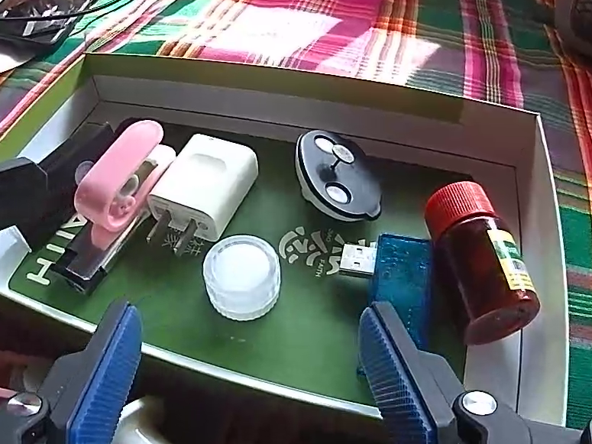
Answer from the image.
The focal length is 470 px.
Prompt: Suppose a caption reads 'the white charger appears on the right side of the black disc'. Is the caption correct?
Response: no

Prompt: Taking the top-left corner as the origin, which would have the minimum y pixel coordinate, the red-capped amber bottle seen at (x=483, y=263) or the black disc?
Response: the black disc

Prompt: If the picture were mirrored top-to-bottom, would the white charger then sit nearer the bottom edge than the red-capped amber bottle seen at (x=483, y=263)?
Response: yes

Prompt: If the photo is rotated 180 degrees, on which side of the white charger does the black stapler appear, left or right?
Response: right

